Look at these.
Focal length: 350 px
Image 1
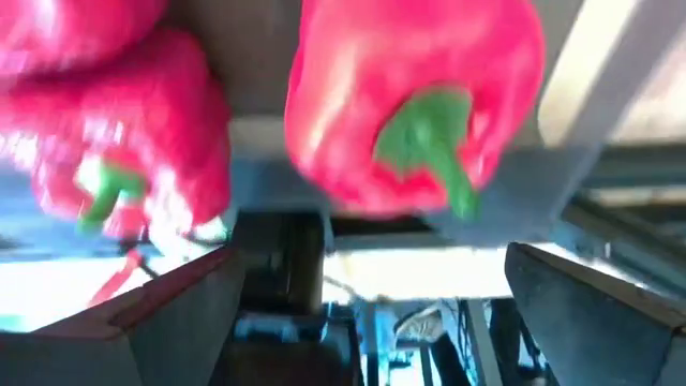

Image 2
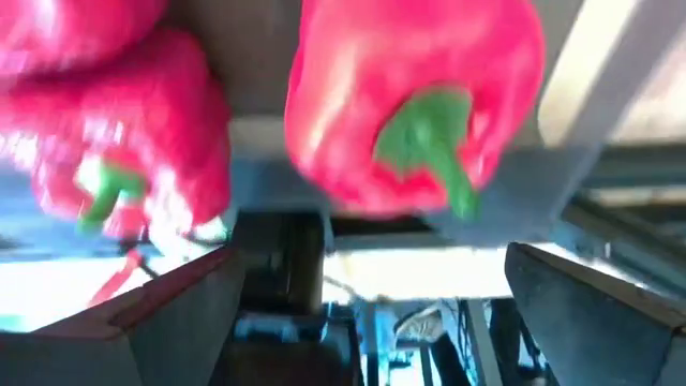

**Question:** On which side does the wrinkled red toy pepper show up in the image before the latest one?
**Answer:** left

